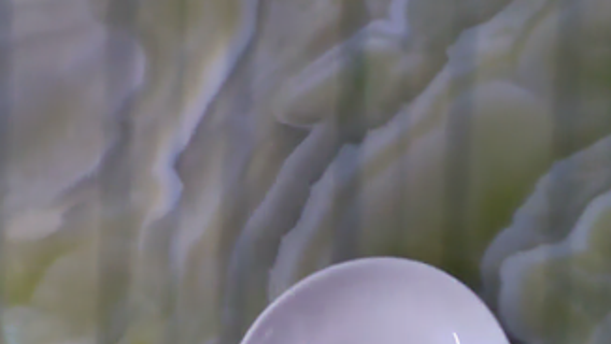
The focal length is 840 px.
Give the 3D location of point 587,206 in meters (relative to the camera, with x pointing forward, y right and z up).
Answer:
(0.317, 0.102, -0.013)

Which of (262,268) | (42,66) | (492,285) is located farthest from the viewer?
(492,285)

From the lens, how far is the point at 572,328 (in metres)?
0.317

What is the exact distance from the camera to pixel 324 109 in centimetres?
29.1

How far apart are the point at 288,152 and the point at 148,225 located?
54 millimetres

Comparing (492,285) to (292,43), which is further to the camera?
(492,285)

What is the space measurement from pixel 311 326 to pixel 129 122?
0.091 metres

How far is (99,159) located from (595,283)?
18.4cm

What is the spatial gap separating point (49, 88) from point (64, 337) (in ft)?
0.268

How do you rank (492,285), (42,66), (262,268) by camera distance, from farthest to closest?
(492,285) → (262,268) → (42,66)

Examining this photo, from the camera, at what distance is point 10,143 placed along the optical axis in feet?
0.874

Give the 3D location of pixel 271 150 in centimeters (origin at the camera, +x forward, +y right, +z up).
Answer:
(28.8, -1.1, 0.7)

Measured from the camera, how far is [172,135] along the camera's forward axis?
0.279m

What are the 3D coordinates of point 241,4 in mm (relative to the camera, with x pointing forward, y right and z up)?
(283, -21, 56)

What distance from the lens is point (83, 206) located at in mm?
273

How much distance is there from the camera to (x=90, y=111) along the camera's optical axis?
27.2cm

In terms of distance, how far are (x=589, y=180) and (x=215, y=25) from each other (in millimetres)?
147

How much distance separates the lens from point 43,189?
27.0 cm

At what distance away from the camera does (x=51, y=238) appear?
27.1cm

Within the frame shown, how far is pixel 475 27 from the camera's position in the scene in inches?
11.95

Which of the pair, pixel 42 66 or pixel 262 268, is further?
pixel 262 268

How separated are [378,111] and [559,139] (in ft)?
0.225

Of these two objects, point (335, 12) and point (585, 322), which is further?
point (585, 322)
